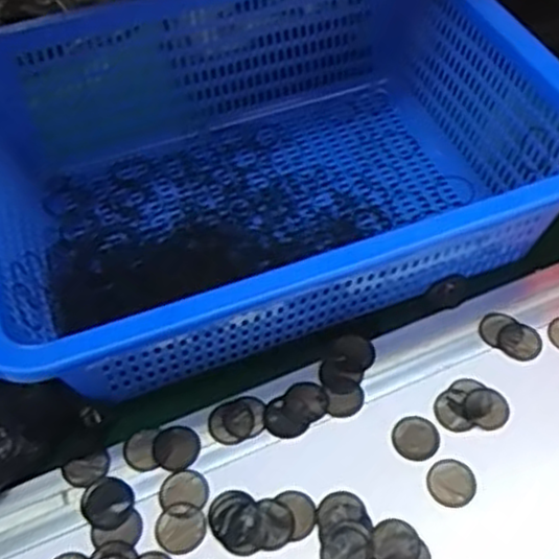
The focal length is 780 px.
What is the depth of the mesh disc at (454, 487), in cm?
44.8
